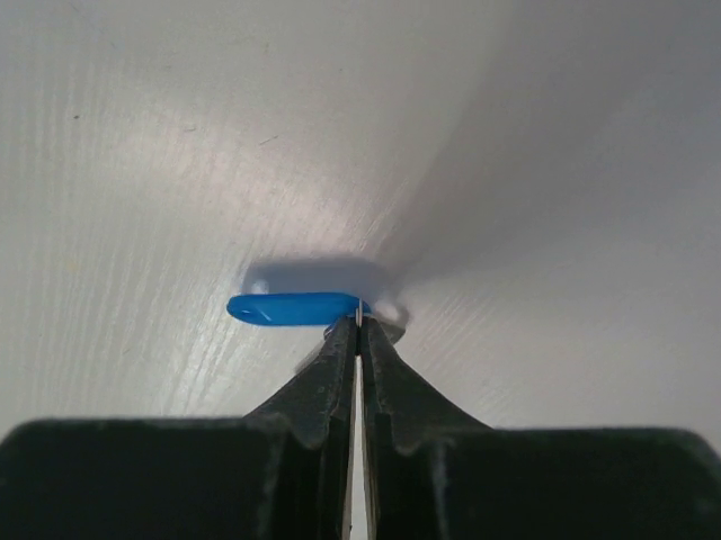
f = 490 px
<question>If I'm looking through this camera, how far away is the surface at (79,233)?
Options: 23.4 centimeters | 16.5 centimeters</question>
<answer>16.5 centimeters</answer>
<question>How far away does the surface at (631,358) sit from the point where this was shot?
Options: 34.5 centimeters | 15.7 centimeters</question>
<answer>15.7 centimeters</answer>
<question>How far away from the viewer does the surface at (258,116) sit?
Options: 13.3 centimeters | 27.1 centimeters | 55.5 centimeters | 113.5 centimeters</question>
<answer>13.3 centimeters</answer>
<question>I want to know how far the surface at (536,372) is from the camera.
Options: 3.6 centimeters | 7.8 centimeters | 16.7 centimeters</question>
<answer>16.7 centimeters</answer>
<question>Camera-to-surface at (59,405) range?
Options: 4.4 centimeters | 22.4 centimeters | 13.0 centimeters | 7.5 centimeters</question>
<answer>22.4 centimeters</answer>
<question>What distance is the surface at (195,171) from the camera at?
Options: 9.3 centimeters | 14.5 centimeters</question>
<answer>14.5 centimeters</answer>
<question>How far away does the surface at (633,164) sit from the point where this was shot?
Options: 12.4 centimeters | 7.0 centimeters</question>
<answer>12.4 centimeters</answer>
